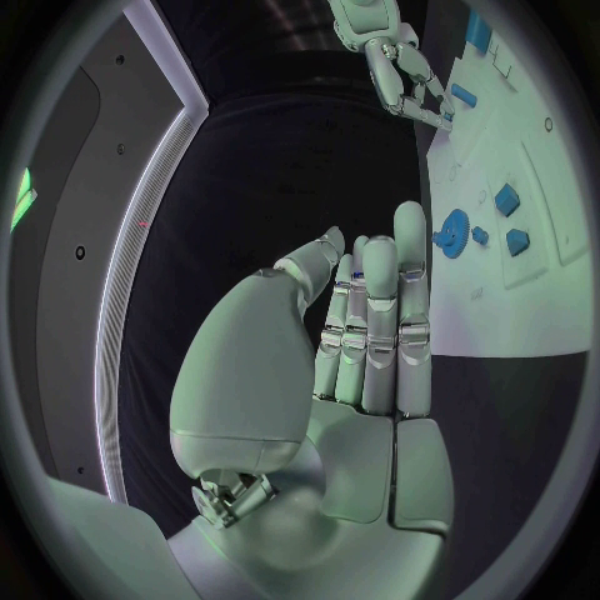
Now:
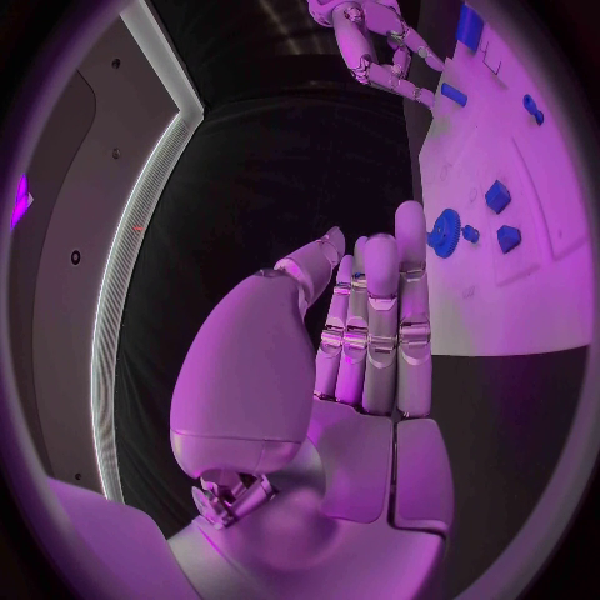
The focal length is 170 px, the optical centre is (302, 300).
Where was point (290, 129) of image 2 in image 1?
[296, 125]
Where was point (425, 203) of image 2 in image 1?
[433, 202]
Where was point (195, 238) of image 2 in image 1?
[201, 234]
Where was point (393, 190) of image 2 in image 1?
[399, 188]
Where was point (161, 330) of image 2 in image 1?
[167, 326]
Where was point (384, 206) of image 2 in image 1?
[391, 204]
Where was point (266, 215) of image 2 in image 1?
[273, 212]
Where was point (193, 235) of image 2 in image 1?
[198, 231]
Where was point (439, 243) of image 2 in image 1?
[448, 243]
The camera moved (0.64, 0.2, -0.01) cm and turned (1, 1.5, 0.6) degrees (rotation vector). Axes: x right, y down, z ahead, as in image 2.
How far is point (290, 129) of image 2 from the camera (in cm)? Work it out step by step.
Same point in image 1: (296, 125)
Lens distortion: small
With the camera's turn undone = (296, 125) rotated by (-1, -1.5, -0.6) degrees = (290, 131)
Shift in y = 131 - 129 = 2 px, too small to triangulate
Depth ≈ 76.1 cm
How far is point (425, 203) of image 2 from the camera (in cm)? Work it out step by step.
Same point in image 1: (433, 202)
Lens distortion: too large to triangulate
Depth ≈ 28.6 cm
